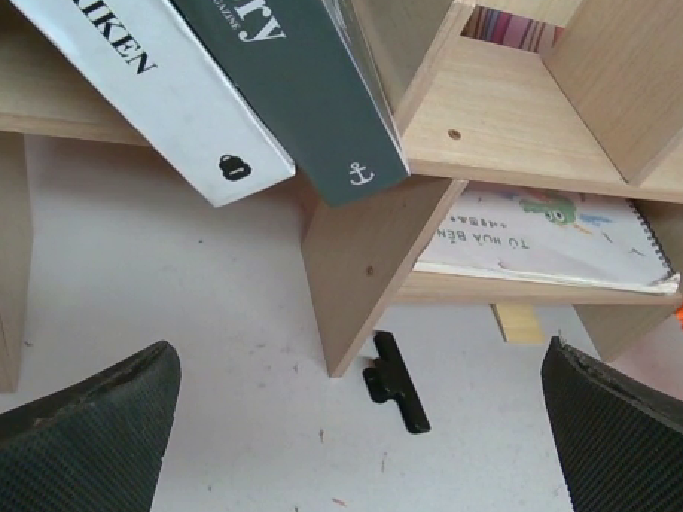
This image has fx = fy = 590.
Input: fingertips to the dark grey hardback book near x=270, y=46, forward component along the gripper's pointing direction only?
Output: approx. 10.1cm
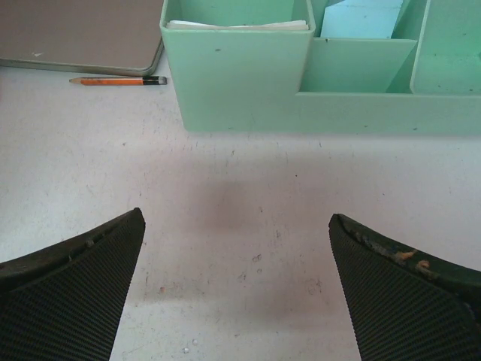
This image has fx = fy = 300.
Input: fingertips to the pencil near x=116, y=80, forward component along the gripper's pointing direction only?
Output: approx. 15.1cm
